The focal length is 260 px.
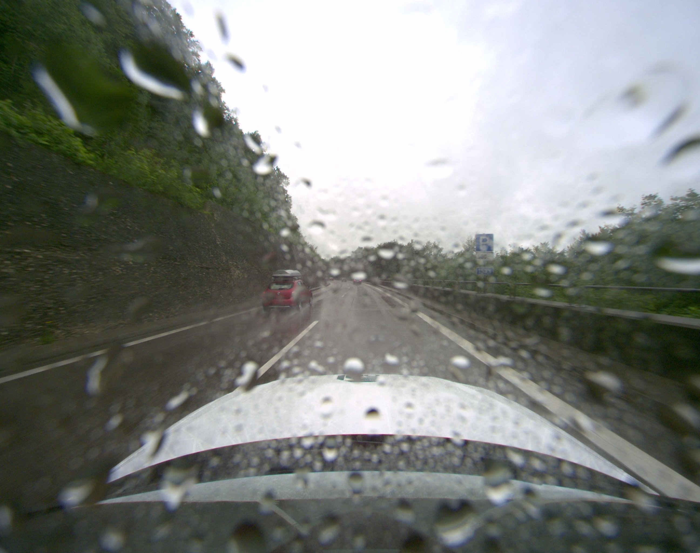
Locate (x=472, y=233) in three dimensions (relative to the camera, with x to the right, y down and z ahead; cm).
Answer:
(370, -128, 822)

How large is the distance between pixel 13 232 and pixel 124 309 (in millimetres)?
2949

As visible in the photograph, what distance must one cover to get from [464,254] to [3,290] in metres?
11.8

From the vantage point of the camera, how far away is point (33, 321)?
5.80 metres

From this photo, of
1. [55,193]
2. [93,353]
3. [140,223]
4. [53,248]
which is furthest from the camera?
[140,223]

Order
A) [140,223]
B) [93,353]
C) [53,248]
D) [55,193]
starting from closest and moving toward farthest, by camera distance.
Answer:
[93,353]
[53,248]
[55,193]
[140,223]

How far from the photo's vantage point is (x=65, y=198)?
7392mm

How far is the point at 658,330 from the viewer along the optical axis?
3.37 meters

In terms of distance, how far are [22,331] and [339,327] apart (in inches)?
280

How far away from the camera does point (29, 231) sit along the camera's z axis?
20.6ft

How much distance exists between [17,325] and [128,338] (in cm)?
197

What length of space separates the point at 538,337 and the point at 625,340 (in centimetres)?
170

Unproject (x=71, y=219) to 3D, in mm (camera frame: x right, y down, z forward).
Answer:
(-7920, -1535, 7315)

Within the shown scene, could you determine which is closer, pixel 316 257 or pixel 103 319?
pixel 103 319

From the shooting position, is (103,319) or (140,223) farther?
(140,223)

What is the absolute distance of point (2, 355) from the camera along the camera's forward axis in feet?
16.5

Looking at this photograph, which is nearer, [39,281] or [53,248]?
[39,281]

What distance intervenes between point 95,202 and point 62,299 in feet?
11.2

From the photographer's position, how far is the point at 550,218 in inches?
321

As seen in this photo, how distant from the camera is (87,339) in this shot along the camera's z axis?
6.62m

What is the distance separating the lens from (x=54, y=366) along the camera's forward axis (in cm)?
476

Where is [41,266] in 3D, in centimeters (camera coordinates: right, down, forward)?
(-755, -20, 632)

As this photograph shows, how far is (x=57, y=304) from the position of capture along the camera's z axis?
6375 mm
